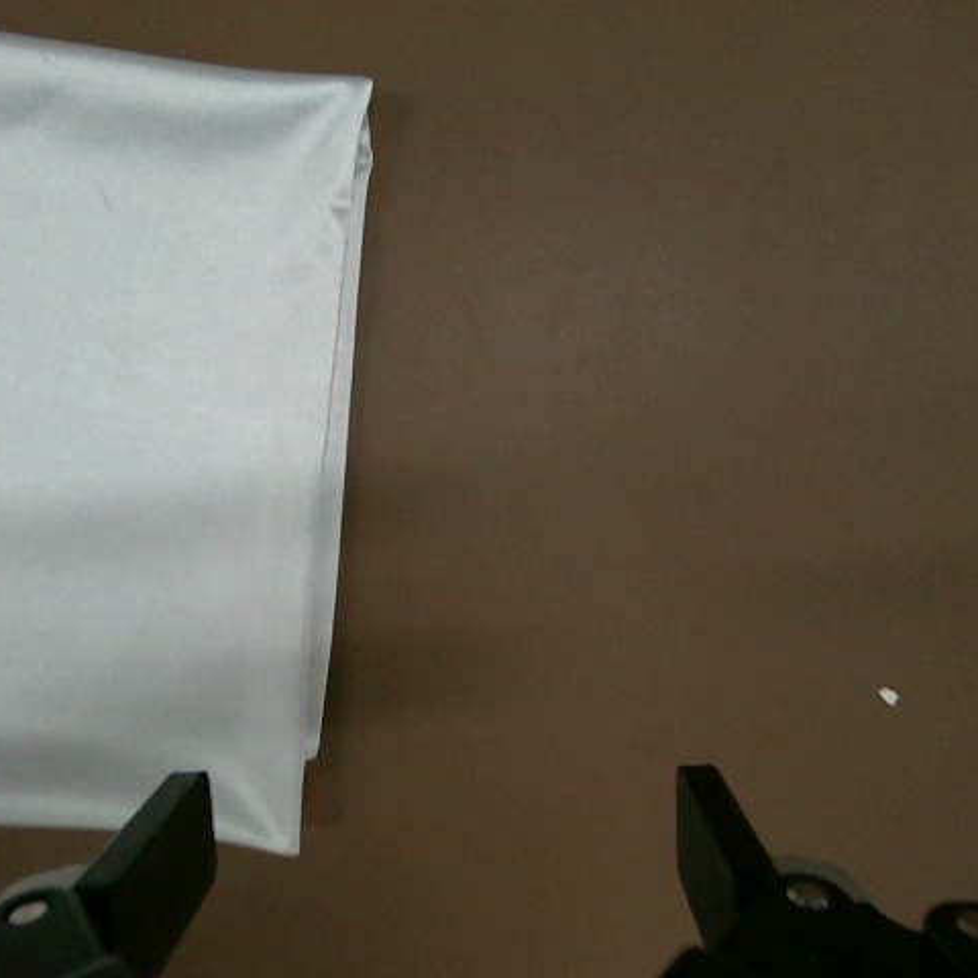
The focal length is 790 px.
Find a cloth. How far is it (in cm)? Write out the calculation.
Location: (102, 243)
Edges: (49, 823), (109, 51)
Size in the image = sqrt((109 - 49)^2 + (823 - 51)^2) = 774 px
Real size: about 34.8 cm
Depth = focal length * real size / size in the image = 790 * 34.8 / 774 = 35.5 cm
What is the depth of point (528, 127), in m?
0.362
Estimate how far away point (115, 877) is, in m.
0.113
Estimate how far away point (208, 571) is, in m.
0.363
